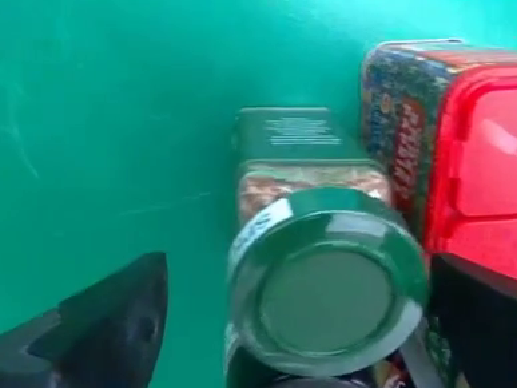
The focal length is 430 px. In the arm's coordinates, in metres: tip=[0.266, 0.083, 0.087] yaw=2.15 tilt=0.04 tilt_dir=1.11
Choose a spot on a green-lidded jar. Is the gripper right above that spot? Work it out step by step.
Green-lidded jar: at (326, 280)
Going straight down, the gripper lands at: (302, 269)
Offset right in the image ≈ 0.003 m
Offset up in the image ≈ 0.005 m (measured parallel to the ground, though from here the point appears below the landing spot)
Image right, in the arm's axes = (cos(yaw), sin(yaw)) = (cos(2.15), sin(2.15)) = (-0.547, 0.837)
Image up, in the arm's axes = (-sin(yaw), cos(yaw)) = (-0.837, -0.547)
Move = offset right · image right + offset up · image up = 0.003 · (-0.547, 0.837) + 0.005 · (-0.837, -0.547) = (-0.006, 0.000) m
Goal = tip + move = (0.266, 0.083) + (-0.006, 0.000) = (0.260, 0.083) m
Distance to move = √((-0.006)² + 0.000²) = 0.006 m
Lined up (within 0.02 m)? 0.006 < 0.02, so yes
